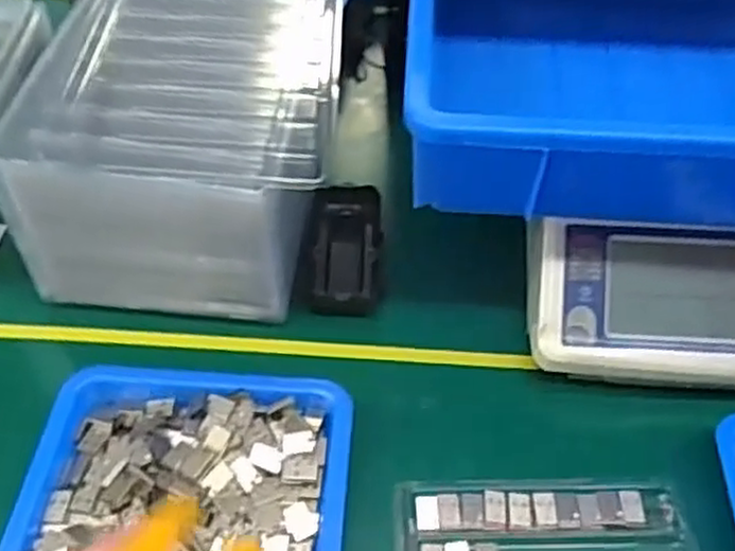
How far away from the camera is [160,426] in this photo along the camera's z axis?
1.519ft

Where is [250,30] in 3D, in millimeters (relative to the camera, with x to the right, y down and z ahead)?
(-89, -188, 605)

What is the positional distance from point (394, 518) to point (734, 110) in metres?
0.350

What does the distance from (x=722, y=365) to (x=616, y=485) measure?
0.346 ft

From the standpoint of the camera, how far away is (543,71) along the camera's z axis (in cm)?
55.7

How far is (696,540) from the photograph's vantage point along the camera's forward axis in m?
0.437

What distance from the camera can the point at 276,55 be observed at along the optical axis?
2.027 feet

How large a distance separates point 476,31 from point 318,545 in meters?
0.371

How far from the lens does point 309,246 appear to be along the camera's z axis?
0.565 meters

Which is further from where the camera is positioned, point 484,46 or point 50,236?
point 484,46

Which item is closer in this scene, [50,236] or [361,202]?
[50,236]

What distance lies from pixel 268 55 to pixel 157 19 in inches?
3.37

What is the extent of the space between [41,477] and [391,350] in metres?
0.226

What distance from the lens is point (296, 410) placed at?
1.542 ft

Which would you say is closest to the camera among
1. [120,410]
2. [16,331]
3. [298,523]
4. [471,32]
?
[298,523]

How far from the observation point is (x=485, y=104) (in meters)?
0.538

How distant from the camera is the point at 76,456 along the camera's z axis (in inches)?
17.63

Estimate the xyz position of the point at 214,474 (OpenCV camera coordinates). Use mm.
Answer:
(-84, 109, 430)

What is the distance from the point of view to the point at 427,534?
1.409ft

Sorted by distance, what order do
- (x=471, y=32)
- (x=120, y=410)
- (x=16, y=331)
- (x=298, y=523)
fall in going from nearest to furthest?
1. (x=298, y=523)
2. (x=120, y=410)
3. (x=16, y=331)
4. (x=471, y=32)

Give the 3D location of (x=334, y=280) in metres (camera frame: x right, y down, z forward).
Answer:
(-0.023, 0.003, 0.550)

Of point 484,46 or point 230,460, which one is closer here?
point 230,460

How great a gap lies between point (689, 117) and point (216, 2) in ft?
1.174
